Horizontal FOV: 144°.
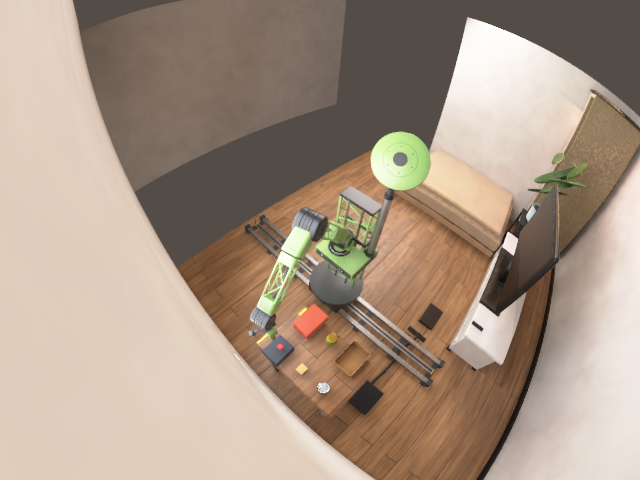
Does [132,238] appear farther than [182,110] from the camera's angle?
No

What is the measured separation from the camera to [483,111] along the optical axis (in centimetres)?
288.7

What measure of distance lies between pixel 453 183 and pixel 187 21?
4494mm

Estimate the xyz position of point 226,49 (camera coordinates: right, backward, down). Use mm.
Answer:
(-1483, -3060, -3021)

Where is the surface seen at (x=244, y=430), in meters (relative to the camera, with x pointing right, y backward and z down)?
(-0.054, -0.141, 0.136)

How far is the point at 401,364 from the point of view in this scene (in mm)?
2019

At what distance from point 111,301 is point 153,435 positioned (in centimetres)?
7.3

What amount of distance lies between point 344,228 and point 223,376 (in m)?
1.296

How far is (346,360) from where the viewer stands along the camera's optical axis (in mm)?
1348

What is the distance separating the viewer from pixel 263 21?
3101 millimetres

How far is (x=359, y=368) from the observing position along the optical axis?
1321 mm

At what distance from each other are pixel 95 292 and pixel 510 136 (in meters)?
4.236

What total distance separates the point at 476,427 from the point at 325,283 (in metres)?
2.062

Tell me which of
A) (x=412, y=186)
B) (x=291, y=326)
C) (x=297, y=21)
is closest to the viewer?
(x=412, y=186)

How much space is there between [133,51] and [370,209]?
11.964 ft

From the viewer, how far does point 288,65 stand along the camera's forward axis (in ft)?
13.462

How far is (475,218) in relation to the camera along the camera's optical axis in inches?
110.89

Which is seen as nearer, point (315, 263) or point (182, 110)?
point (315, 263)

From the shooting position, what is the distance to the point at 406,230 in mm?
3111

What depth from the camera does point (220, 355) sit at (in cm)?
43.9

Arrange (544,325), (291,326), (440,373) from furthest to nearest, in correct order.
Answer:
(544,325) > (440,373) > (291,326)

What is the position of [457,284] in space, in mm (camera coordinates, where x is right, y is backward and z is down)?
(1588, -2620, 514)

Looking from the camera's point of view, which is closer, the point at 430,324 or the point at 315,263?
the point at 430,324
